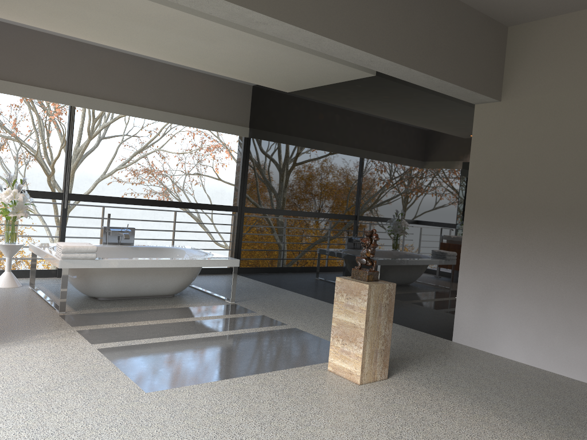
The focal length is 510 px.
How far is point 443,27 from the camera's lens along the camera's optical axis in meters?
4.10

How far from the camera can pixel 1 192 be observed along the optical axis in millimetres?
5696

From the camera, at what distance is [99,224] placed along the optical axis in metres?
8.11

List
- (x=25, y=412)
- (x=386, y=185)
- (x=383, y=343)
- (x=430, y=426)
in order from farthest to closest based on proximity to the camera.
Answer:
(x=386, y=185) → (x=383, y=343) → (x=430, y=426) → (x=25, y=412)

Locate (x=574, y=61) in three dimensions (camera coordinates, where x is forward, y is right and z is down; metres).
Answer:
(4.21, 2.33, -1.27)

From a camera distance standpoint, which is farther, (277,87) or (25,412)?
(277,87)

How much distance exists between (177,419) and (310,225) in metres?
4.20

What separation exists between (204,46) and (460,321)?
3832 mm

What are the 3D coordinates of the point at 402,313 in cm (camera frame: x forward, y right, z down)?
(546, 117, 106)

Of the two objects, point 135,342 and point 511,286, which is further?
point 511,286

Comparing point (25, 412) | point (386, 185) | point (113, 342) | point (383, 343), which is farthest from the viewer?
point (386, 185)

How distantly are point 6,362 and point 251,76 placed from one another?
4.42 m

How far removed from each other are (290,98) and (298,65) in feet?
4.65

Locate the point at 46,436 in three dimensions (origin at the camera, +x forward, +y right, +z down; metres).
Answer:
(2.41, -1.17, 1.05)

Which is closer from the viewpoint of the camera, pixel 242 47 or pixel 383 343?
pixel 383 343

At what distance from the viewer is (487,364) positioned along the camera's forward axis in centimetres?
427

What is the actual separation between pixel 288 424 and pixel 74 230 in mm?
6217

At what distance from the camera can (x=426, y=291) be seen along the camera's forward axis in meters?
5.23

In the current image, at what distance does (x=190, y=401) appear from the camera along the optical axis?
2.97m

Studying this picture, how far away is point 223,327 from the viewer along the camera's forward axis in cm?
472

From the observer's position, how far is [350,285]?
3.61 meters

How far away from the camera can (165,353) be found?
3.82 meters

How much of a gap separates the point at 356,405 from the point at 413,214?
8.96ft
